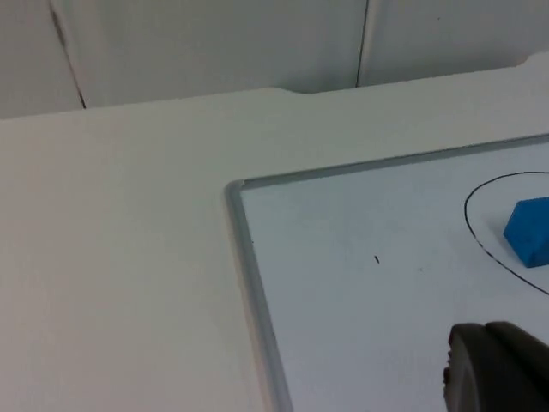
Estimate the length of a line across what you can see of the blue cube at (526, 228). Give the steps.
True span ≈ 6.7 cm
Edges: (526, 200), (526, 266)
Span in the image = 266 − 200 = 66 px
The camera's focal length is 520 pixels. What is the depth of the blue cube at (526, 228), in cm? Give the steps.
Distance = focal length × true span ÷ span in the image = 520 × 6.7 ÷ 66 = 52.8 cm
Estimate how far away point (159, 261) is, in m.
0.539
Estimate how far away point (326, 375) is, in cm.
45.1
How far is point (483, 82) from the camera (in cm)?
79.5
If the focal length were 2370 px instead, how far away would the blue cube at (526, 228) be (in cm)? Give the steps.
Distance = focal length × true span ÷ span in the image = 2370 × 6.7 ÷ 66 = 240.6 cm
